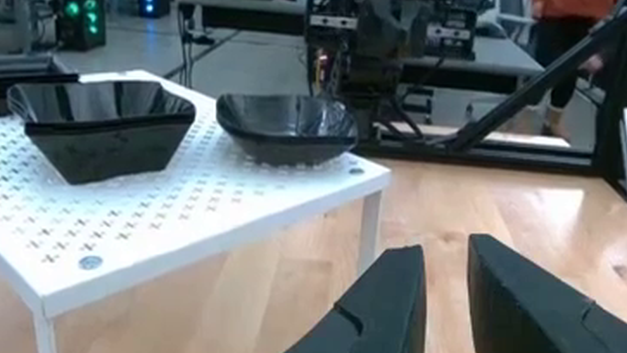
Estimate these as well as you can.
(1) I'm wondering how far pixel (351,166) is from pixel (19,90). Measure in metres.
Solution: 0.200 metres
(2) Depth reading at pixel (379,21) in metres?
Solution: 0.545 metres
(3) Depth difference? pixel (348,282) vs. pixel (379,199). Measure in metres.
Solution: 0.133 metres
(4) Depth of pixel (227,182) from the viewer in metres?
Solution: 0.329 metres
(5) camera to pixel (273,208) distance pls
Measure in metres.
Solution: 0.303 metres
(6) Estimate the camera's range to pixel (19,90). Measure in metres.
Solution: 0.346 metres
(7) Give the 3D distance separating pixel (273,208) and pixel (379,21). Measure in metres.
Solution: 0.308 metres
(8) What depth would a depth sensor at the camera report for pixel (351,166) in metres?
Solution: 0.364 metres
